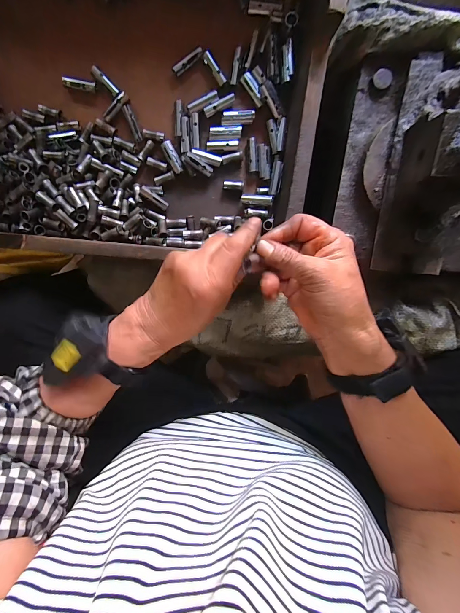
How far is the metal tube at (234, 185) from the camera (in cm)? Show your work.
Edges: (222, 184), (244, 186)
Real size ≈ 2.6 cm
Size in the image = sqrt((244 - 222)^2 + (186 - 184)^2) = 22 px
Focal length ≈ 280 px
Depth = focal length * real size / size in the image = 280 * 2.6 / 22 = 33.1 cm
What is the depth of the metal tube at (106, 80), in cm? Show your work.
Edges: (91, 68), (118, 95)
Real size ≈ 4.3 cm
Size in the image = sqrt((118 - 91)^2 + (95 - 68)^2) = 38 px
Depth = focal length * real size / size in the image = 280 * 4.3 / 38 = 31.7 cm
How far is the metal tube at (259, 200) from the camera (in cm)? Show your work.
Edges: (240, 199), (272, 201)
Real size ≈ 3.9 cm
Size in the image = sqrt((272 - 240)^2 + (201 - 199)^2) = 32 px
Depth = focal length * real size / size in the image = 280 * 3.9 / 32 = 34.1 cm
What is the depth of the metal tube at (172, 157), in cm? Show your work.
Edges: (164, 140), (180, 173)
Real size ≈ 4.3 cm
Size in the image = sqrt((180 - 164)^2 + (173 - 140)^2) = 37 px
Depth = focal length * real size / size in the image = 280 * 4.3 / 37 = 32.5 cm
